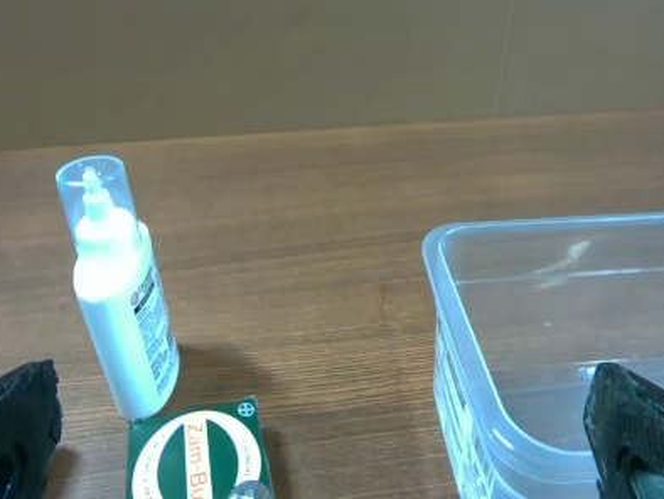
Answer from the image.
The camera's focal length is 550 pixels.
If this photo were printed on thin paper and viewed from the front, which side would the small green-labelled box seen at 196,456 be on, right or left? left
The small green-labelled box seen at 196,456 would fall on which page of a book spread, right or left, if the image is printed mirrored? right
